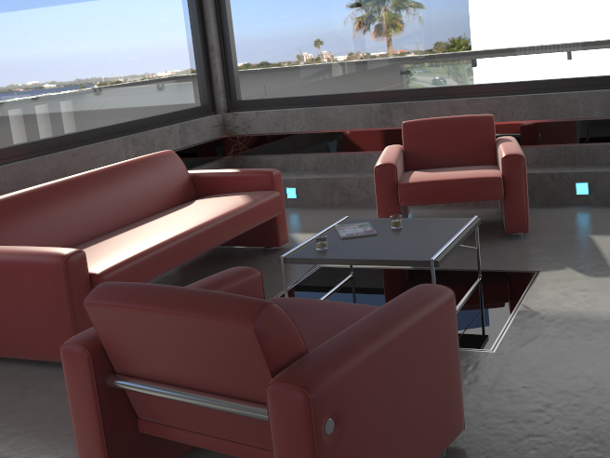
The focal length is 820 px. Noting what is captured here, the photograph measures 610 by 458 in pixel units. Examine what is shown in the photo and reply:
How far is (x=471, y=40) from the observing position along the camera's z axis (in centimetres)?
784

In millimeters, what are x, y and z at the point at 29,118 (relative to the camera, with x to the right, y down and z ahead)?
(-2201, -883, 6665)

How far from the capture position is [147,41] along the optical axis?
803 centimetres

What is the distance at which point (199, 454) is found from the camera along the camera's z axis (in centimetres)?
356

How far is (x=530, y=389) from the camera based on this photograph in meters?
3.79

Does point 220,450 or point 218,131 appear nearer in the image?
point 220,450

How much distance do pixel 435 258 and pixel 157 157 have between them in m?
2.97

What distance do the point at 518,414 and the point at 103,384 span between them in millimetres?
1745

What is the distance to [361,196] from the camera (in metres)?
8.12

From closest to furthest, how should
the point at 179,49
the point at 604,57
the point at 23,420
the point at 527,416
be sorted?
1. the point at 527,416
2. the point at 23,420
3. the point at 604,57
4. the point at 179,49

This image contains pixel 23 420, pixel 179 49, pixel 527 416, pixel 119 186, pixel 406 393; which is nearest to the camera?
pixel 406 393

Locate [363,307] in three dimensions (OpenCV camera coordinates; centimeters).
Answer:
(25, 34, 358)

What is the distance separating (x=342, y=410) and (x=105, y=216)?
146 inches

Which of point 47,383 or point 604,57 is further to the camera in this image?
point 604,57

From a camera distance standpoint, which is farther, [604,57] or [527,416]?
[604,57]

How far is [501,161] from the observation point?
6261 mm

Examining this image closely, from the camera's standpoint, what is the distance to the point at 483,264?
5786 millimetres

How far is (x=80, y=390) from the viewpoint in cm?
312

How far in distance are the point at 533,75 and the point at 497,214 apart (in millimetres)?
1472

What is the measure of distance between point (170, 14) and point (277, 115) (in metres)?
1.50

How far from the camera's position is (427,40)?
8.02 meters

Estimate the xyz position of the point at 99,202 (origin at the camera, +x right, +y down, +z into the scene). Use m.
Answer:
(-1.45, -0.19, 5.90)

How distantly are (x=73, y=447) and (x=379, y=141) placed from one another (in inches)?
205
